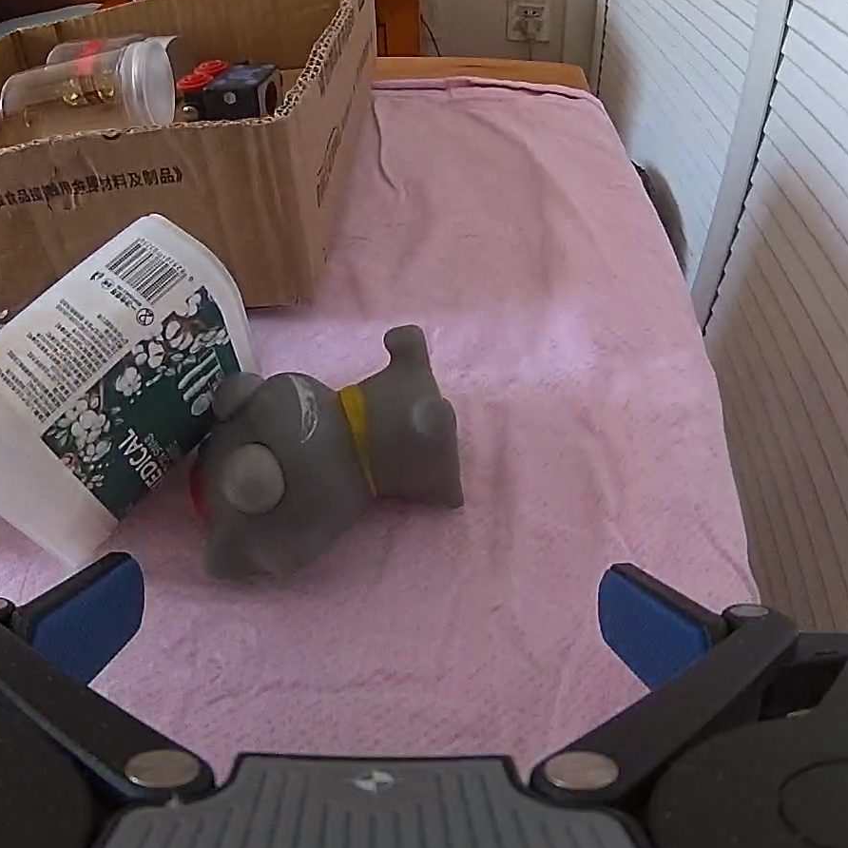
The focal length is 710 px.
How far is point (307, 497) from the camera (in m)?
0.166
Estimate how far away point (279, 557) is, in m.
0.168
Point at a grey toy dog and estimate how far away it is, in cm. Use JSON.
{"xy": [294, 458], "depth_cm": 16.6}
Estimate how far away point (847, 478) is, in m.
0.391
